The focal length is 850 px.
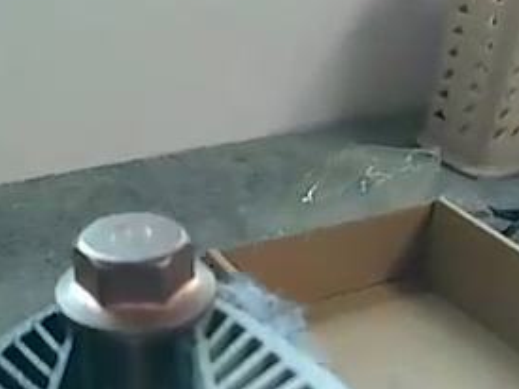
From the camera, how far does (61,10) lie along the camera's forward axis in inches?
19.69

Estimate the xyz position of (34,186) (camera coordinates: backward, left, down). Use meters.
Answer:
(-0.524, 0.141, -0.005)

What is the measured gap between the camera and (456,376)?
16.68 inches

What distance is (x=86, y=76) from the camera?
20.94 inches

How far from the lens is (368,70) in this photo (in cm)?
67.5

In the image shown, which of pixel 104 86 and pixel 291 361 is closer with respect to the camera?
pixel 291 361

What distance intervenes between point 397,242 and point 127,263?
1.253 ft

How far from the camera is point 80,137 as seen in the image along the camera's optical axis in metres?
0.549

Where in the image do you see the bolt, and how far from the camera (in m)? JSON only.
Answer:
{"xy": [136, 263], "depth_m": 0.104}

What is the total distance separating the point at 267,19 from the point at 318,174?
11.3cm

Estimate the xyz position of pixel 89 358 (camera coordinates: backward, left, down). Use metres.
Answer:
(-0.114, 0.023, 0.022)

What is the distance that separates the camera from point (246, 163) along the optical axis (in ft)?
1.957

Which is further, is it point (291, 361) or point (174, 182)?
point (174, 182)

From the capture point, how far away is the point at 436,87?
641 mm

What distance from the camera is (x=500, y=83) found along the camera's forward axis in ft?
1.946

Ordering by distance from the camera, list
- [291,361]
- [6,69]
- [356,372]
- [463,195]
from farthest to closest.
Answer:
[463,195], [6,69], [356,372], [291,361]

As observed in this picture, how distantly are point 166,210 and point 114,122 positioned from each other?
0.261 ft
